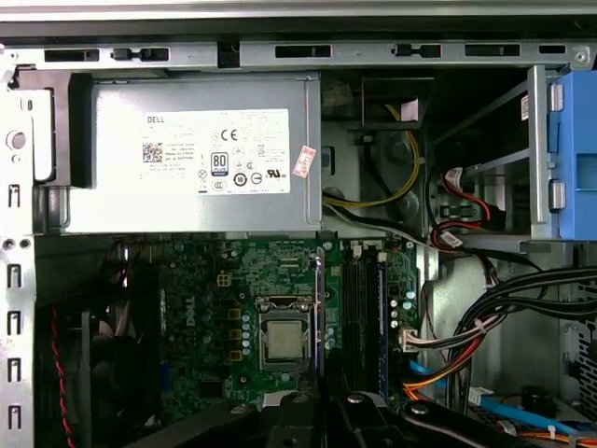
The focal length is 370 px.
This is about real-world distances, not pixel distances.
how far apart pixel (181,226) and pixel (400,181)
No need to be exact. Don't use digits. nine inches
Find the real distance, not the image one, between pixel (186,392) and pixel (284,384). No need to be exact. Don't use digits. three inches
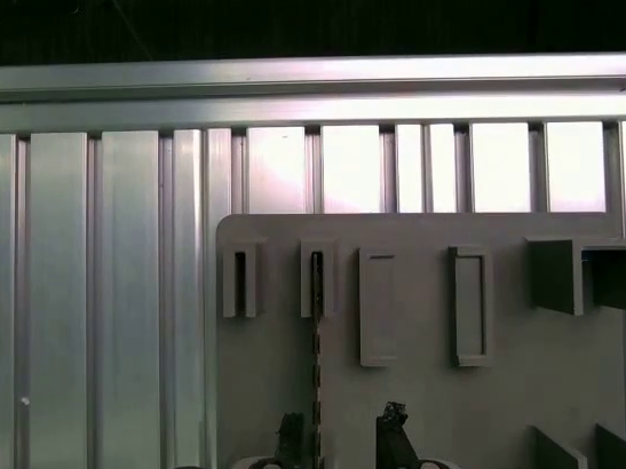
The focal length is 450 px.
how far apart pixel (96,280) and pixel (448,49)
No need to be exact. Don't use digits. forty inches
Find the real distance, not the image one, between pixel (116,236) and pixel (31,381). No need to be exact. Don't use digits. four inches
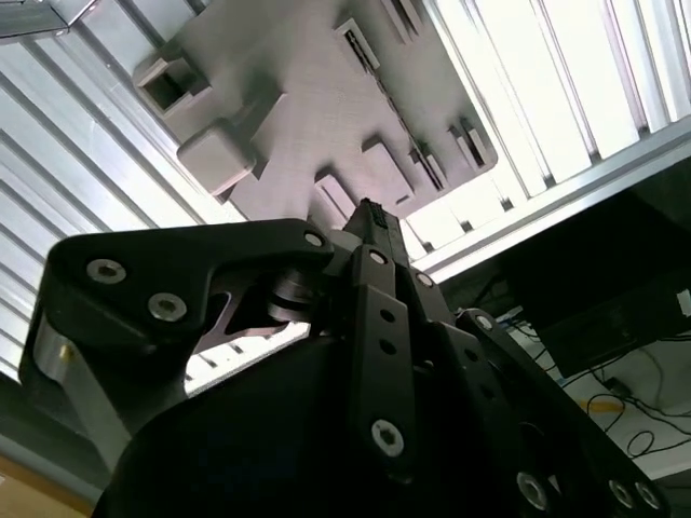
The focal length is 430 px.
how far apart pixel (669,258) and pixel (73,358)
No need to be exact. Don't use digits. forty-seven inches
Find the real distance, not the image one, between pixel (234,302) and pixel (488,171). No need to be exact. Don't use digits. twelve inches
